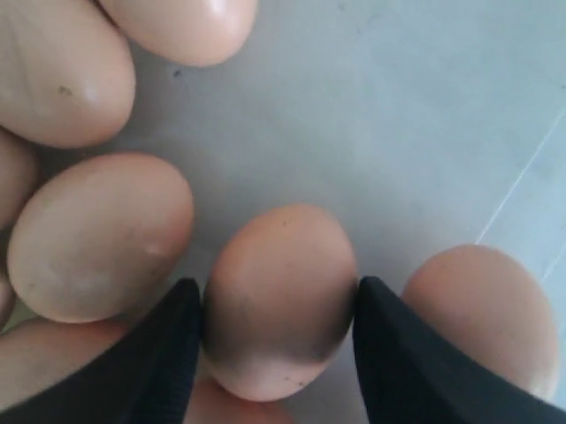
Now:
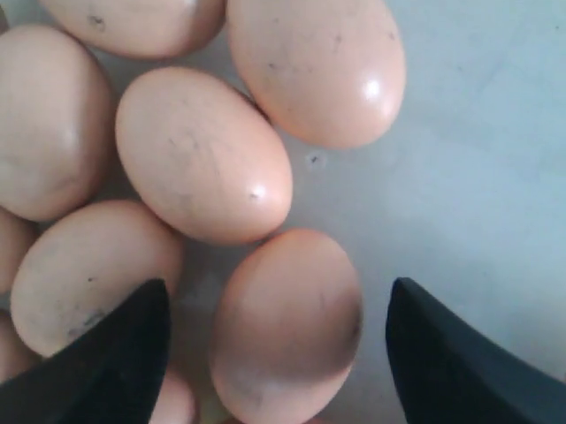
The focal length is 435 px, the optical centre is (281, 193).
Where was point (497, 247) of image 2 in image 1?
[337, 198]
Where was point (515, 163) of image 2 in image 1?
[368, 118]
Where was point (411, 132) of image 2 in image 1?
[276, 67]
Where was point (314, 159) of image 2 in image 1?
[176, 73]
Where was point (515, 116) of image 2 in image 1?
[378, 70]
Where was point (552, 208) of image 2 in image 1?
[393, 168]
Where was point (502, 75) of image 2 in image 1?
[374, 25]
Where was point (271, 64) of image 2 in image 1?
out of view
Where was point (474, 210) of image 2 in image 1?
[322, 158]
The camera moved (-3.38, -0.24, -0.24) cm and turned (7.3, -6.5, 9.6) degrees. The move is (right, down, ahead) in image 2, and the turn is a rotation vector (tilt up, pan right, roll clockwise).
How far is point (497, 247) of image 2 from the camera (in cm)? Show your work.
Same point in image 1: (337, 198)
Lens distortion: small
Without the rotation = (337, 198) rotated by (-7.3, 6.5, -9.6) degrees = (393, 240)
Parallax in x = 393 - 497 = -104 px
Pixels from centre = 393 - 281 = 112 px
Depth = (focal length × move right - pixels from centre × move ahead) / parallax = (435 × (-3.38) - 112 × (-0.24)) / (-104) = (-1470.3 - (-26.88)) / (-104) = -1443.42 / (-104) = 13.9 cm
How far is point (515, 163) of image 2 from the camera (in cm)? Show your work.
Same point in image 1: (368, 118)
Lens distortion: small
Without the rotation = (368, 118) rotated by (-7.3, 6.5, -9.6) degrees = (409, 155)
Parallax in x = 409 - 515 = -106 px
Pixels from centre = 409 - 281 = 128 px
Depth = (focal length × move right - pixels from centre × move ahead) / parallax = (435 × (-3.38) - 128 × (-0.24)) / (-106) = (-1470.3 - (-30.72)) / (-106) = -1439.58 / (-106) = 13.6 cm
